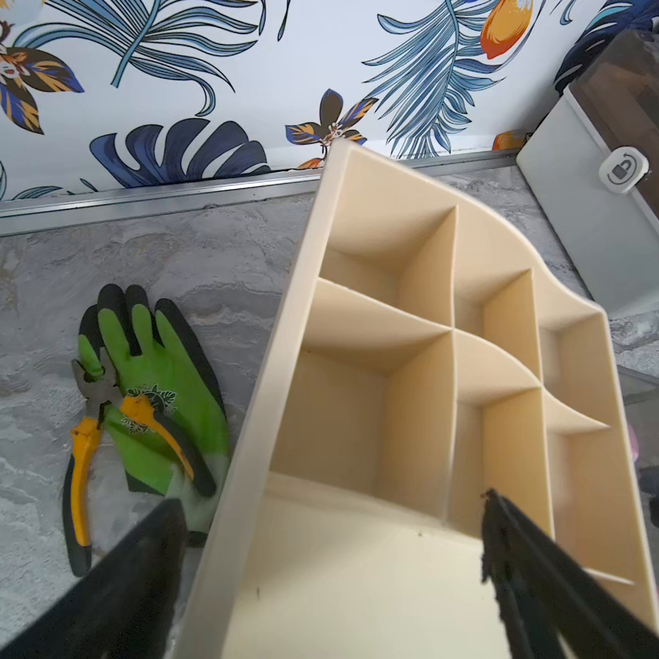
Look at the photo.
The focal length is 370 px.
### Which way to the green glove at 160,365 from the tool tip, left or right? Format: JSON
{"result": "left"}

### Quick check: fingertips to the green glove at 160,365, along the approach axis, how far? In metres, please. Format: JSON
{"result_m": 0.221}

